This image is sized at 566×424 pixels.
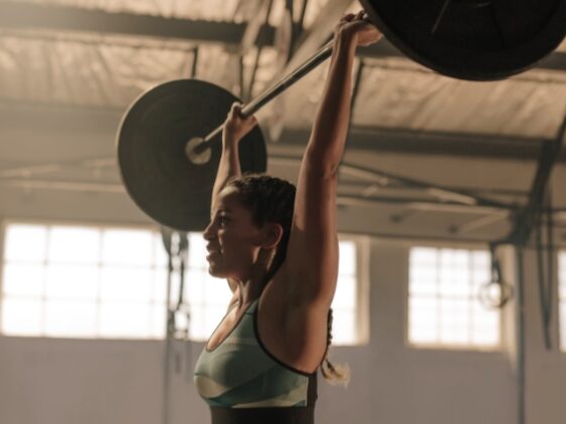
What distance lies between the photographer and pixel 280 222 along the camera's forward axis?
1531 mm

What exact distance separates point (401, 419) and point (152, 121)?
16.8 feet

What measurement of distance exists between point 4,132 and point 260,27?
256 centimetres

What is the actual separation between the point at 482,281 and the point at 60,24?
15.0 feet

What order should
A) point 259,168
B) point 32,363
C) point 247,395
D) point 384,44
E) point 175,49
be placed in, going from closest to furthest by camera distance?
point 247,395 → point 259,168 → point 384,44 → point 175,49 → point 32,363

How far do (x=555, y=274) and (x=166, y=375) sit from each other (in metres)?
3.46

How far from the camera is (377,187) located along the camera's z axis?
6289 mm

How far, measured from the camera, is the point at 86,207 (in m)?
6.72

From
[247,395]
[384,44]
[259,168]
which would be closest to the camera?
[247,395]

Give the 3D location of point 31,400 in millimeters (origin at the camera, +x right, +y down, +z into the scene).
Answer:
(-1689, 1267, 6525)

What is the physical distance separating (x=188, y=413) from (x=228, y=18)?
3047 mm

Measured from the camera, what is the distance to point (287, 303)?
142 centimetres

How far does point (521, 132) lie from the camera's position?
22.3 feet

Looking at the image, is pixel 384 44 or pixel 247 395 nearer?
pixel 247 395

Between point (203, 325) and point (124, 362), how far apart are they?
0.65 metres

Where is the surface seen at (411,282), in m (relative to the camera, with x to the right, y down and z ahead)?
(0.98, 0.54, 7.45)

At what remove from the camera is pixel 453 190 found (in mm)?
5867

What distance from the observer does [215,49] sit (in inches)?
215

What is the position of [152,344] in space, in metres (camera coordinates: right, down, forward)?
(-0.91, 0.92, 6.79)

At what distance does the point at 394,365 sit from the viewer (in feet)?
23.4

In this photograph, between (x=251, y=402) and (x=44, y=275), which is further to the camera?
(x=44, y=275)

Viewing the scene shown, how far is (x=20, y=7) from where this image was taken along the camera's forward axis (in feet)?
14.1
